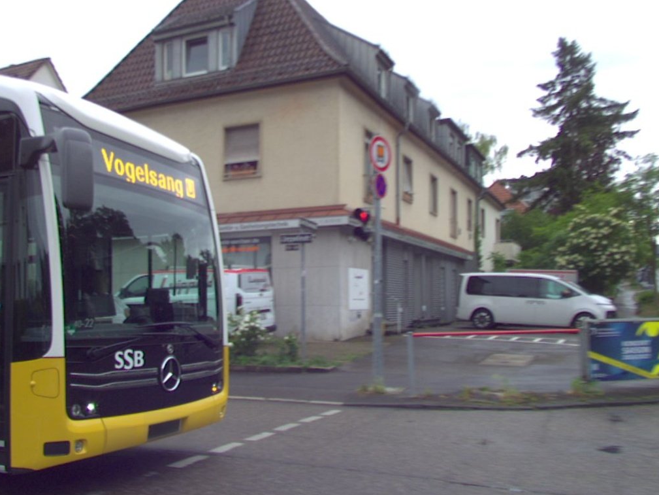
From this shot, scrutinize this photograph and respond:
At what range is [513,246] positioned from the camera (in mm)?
40580

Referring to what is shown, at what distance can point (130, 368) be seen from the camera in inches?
207

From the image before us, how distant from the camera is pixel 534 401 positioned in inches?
384

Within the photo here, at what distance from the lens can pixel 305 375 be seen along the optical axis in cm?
1281

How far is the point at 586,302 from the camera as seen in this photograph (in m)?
21.9

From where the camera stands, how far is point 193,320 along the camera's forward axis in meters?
6.45

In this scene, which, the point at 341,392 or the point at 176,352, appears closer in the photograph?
the point at 176,352

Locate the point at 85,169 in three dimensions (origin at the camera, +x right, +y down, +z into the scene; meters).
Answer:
(-2.11, -0.65, 5.52)

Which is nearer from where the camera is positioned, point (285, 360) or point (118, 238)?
point (118, 238)

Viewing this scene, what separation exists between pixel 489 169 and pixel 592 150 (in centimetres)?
716

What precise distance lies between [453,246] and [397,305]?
9.29 m

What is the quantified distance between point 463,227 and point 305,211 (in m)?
16.3

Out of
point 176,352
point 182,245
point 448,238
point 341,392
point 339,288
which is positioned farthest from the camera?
point 448,238

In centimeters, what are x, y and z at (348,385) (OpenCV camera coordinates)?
(33, 242, 1169)

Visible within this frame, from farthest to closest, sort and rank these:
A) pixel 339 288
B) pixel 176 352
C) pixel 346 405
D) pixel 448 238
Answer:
pixel 448 238
pixel 339 288
pixel 346 405
pixel 176 352

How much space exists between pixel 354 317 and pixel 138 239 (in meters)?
12.3

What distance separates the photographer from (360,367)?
44.3 feet

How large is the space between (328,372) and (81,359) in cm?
828

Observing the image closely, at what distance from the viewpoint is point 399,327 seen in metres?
20.5

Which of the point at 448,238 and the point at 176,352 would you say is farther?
the point at 448,238

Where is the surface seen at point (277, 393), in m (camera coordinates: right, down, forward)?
(-0.89, 2.43, 10.97)

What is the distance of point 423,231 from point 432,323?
360 centimetres

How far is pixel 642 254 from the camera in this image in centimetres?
3286
